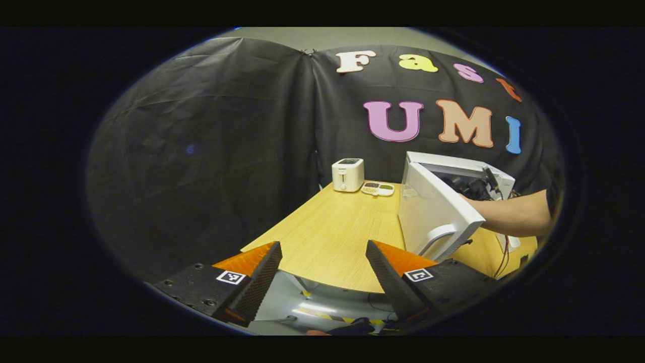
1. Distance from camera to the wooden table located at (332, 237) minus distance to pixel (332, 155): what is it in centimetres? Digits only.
-47.7
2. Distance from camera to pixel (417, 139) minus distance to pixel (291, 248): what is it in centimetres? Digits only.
25.8
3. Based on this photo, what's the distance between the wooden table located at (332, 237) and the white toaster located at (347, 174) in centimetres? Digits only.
36.6
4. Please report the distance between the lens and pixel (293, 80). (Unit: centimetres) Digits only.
69.9
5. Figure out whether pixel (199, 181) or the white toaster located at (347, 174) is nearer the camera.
pixel (199, 181)
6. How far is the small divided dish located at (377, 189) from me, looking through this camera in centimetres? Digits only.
77.0
